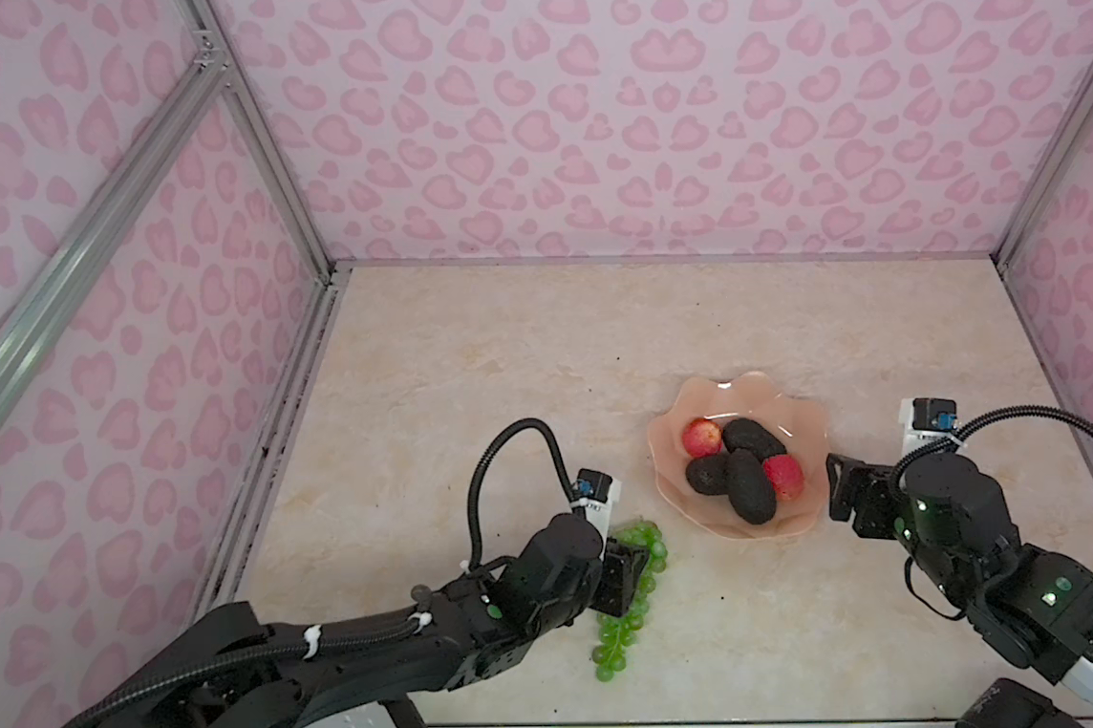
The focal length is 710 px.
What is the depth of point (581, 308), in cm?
117.6
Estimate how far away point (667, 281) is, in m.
1.211
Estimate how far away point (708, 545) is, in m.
0.902
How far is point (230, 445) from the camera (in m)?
1.012
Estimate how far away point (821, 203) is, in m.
1.186
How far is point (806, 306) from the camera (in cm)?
117.6
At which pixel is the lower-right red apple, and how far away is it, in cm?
(787, 478), 90.0 cm
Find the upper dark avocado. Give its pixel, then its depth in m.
(707, 474), 0.916 m
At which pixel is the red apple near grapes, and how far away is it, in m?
(701, 436), 0.946 m
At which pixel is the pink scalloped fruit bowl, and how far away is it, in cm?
(803, 425), 100.6 cm
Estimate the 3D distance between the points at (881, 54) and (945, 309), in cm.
43.3
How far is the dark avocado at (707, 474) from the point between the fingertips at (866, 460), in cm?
21.1
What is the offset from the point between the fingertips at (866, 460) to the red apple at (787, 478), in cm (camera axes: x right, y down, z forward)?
-6.0, 4.4, 11.6
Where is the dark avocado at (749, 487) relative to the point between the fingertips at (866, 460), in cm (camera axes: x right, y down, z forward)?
-11.2, 5.1, 9.4
